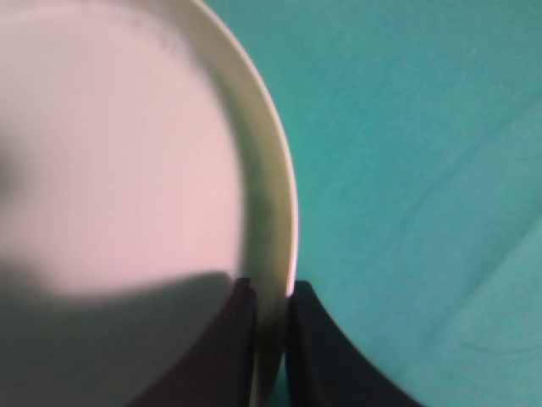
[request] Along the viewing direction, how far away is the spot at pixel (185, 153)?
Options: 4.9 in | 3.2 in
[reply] 4.9 in
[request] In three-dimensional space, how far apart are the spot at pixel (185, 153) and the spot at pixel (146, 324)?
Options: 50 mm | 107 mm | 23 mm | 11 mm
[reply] 50 mm
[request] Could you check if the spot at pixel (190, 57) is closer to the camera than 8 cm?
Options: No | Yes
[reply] No
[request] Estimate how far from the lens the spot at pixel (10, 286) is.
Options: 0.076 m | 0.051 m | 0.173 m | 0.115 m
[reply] 0.115 m
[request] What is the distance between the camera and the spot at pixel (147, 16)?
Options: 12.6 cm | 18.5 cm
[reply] 12.6 cm
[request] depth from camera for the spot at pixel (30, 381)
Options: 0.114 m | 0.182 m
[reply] 0.114 m
